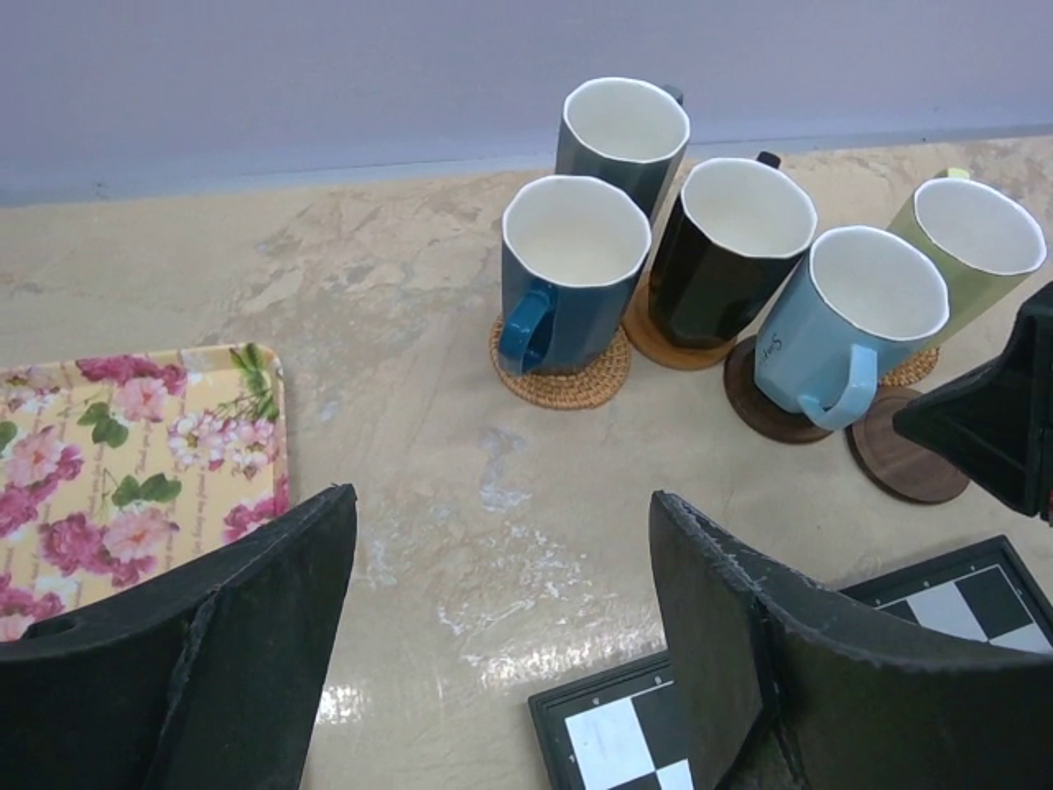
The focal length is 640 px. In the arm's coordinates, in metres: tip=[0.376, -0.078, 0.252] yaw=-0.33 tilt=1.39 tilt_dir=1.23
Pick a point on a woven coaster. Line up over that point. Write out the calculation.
Woven coaster: pixel (586, 387)
Going straight down, the gripper lands at: (484, 668)
Error right in the picture ≈ 0.062 m
Error up in the picture ≈ 0.179 m
Picture right, in the arm's axes = (cos(yaw), sin(yaw)) = (cos(-0.33), sin(-0.33)) = (0.946, -0.324)
Picture up, in the arm's axes = (-sin(yaw), cos(yaw)) = (0.324, 0.946)
Move = error right × picture right + error up × picture up = 0.062 × (0.946, -0.324) + 0.179 × (0.324, 0.946) = (0.117, 0.149) m
Target = tip + move = (0.376, -0.078) + (0.117, 0.149) = (0.493, 0.071) m
Length of the move = √(0.117² + 0.149²) = 0.189 m
Lined up to begin with (within 0.02 m)? 0.189 ≥ 0.02, so no
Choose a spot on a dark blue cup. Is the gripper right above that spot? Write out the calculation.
Dark blue cup: pixel (576, 237)
Going straight down, the gripper lands at: (484, 668)
Error right in the picture ≈ 0.042 m
Error up in the picture ≈ 0.212 m
Picture right, in the arm's axes = (cos(yaw), sin(yaw)) = (cos(-0.33), sin(-0.33)) = (0.946, -0.324)
Picture up, in the arm's axes = (-sin(yaw), cos(yaw)) = (0.324, 0.946)
Move = error right × picture right + error up × picture up = 0.042 × (0.946, -0.324) + 0.212 × (0.324, 0.946) = (0.108, 0.187) m
Target = tip + move = (0.376, -0.078) + (0.108, 0.187) = (0.484, 0.109) m
Length of the move = √(0.108² + 0.187²) = 0.216 m
Lined up (within 0.02 m)? 0.216 ≥ 0.02, so no
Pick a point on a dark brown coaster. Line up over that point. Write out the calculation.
Dark brown coaster: pixel (792, 428)
Going straight down, the gripper lands at: (484, 668)
Error right in the picture ≈ 0.204 m
Error up in the picture ≈ 0.154 m
Picture right, in the arm's axes = (cos(yaw), sin(yaw)) = (cos(-0.33), sin(-0.33)) = (0.946, -0.324)
Picture up, in the arm's axes = (-sin(yaw), cos(yaw)) = (0.324, 0.946)
Move = error right × picture right + error up × picture up = 0.204 × (0.946, -0.324) + 0.154 × (0.324, 0.946) = (0.243, 0.080) m
Target = tip + move = (0.376, -0.078) + (0.243, 0.080) = (0.619, 0.002) m
Length of the move = √(0.243² + 0.080²) = 0.256 m
Lined up to begin with (within 0.02 m)? 0.256 ≥ 0.02, so no
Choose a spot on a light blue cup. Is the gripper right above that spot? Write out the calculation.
Light blue cup: pixel (864, 303)
Going straight down, the gripper lands at: (484, 668)
Error right in the picture ≈ 0.221 m
Error up in the picture ≈ 0.196 m
Picture right, in the arm's axes = (cos(yaw), sin(yaw)) = (cos(-0.33), sin(-0.33)) = (0.946, -0.324)
Picture up, in the arm's axes = (-sin(yaw), cos(yaw)) = (0.324, 0.946)
Move = error right × picture right + error up × picture up = 0.221 × (0.946, -0.324) + 0.196 × (0.324, 0.946) = (0.273, 0.114) m
Target = tip + move = (0.376, -0.078) + (0.273, 0.114) = (0.649, 0.036) m
Length of the move = √(0.273² + 0.114²) = 0.296 m
Lined up (within 0.02 m)? 0.296 ≥ 0.02, so no
